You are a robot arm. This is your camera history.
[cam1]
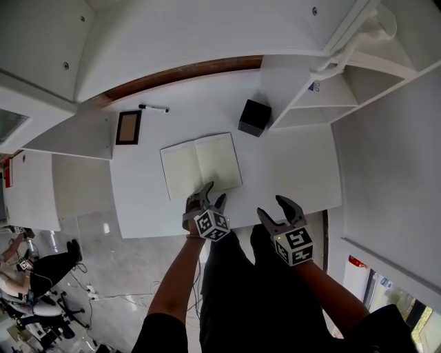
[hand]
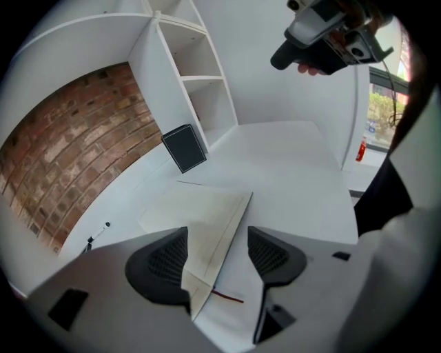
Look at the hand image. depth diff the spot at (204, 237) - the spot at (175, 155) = -0.135 m
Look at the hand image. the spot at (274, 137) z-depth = 0.324 m
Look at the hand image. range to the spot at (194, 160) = 0.313 m
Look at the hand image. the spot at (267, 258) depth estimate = 0.061 m
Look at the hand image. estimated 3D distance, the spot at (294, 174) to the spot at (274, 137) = 0.200 m
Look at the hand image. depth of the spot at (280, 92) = 0.470 m
